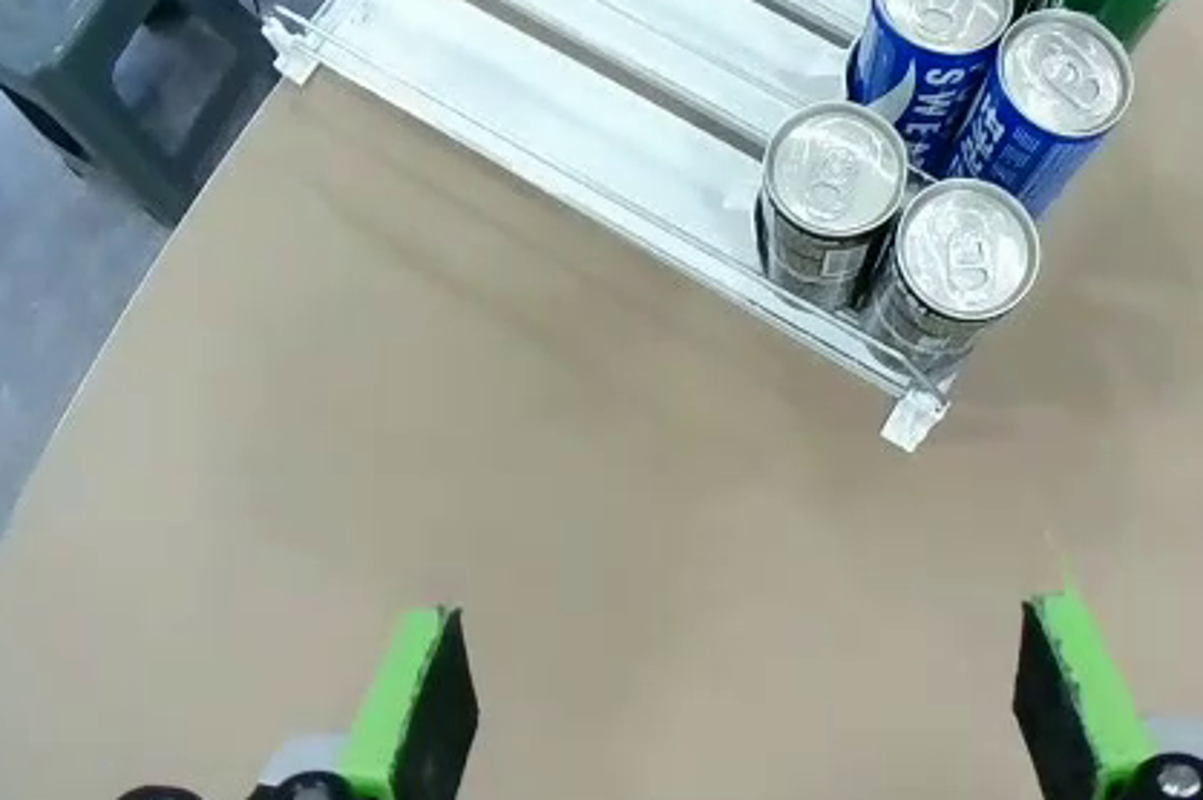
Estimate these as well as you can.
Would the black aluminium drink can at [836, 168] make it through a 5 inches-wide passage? yes
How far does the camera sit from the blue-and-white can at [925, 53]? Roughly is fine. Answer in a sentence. Looking through the camera, the blue-and-white can at [925, 53] is about 14 inches away.
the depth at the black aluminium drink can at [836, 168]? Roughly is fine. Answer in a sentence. The black aluminium drink can at [836, 168] appears at a camera distance of 14 inches.
